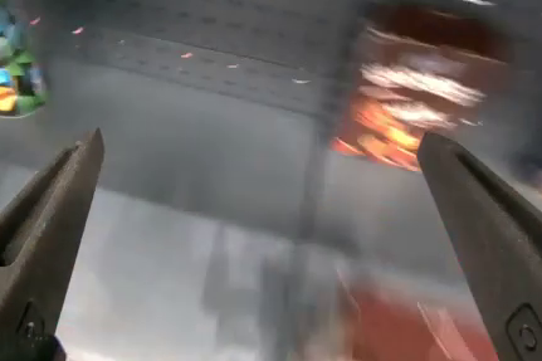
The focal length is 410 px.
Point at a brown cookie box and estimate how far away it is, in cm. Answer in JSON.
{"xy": [430, 66], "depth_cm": 35.8}
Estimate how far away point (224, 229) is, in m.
0.404
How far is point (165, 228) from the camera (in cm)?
39.8
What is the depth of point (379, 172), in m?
0.462
